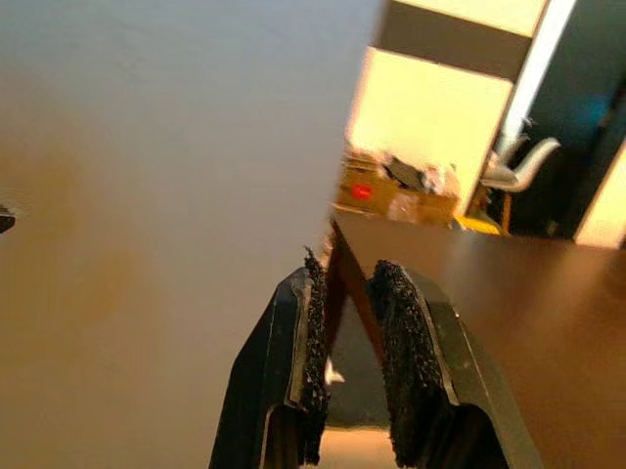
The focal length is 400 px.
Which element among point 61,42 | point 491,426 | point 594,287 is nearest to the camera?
point 491,426

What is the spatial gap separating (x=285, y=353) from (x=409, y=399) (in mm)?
26

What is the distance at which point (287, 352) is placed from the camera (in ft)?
0.246

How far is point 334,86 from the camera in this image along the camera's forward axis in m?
0.252

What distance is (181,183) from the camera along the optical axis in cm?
26.5

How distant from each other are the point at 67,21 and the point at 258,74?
0.111m

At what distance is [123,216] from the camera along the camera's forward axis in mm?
268

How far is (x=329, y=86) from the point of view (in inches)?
9.92

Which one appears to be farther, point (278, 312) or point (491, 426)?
point (278, 312)

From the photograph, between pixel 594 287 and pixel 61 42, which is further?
pixel 594 287

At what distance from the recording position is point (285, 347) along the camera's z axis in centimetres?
7.6

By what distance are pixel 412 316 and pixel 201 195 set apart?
0.213 meters

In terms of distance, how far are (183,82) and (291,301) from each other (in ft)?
0.669

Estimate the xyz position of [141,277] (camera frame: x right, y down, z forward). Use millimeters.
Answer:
(-124, 35, 284)

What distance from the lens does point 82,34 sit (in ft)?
0.756

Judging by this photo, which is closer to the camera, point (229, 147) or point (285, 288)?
point (285, 288)

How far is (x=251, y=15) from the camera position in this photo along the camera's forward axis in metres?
0.235

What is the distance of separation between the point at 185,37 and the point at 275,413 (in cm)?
23.5

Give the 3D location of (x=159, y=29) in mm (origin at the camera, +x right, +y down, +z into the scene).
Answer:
(-91, -118, 233)

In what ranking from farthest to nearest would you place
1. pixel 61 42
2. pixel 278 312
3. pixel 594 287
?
1. pixel 594 287
2. pixel 61 42
3. pixel 278 312

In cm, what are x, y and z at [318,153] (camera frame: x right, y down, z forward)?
(0.3, -5.1, 26.6)

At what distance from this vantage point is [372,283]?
11.3 centimetres

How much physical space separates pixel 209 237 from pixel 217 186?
38 millimetres
